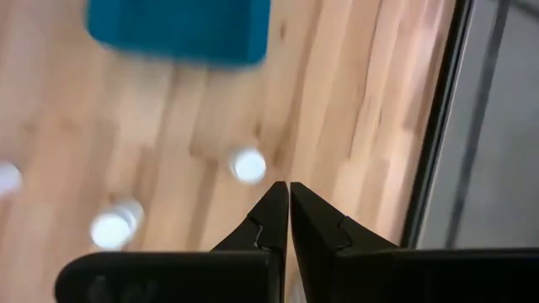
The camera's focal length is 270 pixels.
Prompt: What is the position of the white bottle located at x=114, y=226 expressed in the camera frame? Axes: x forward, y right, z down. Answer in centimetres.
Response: (27.5, -15.5, 7.7)

